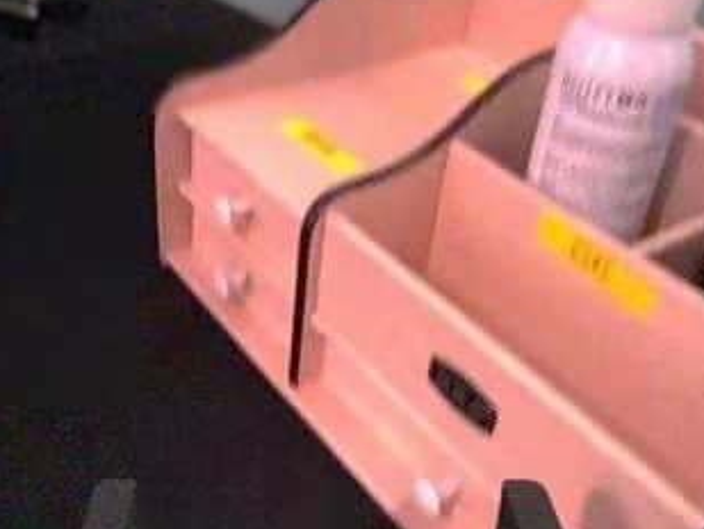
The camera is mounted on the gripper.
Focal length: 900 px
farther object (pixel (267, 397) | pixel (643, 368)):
Pixel (267, 397).
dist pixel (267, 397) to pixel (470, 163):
13 cm.
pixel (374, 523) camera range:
33 cm.
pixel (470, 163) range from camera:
34 cm.
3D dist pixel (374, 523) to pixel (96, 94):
37 cm.
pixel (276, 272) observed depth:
37 cm.
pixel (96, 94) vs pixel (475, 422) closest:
Pixel (475, 422).
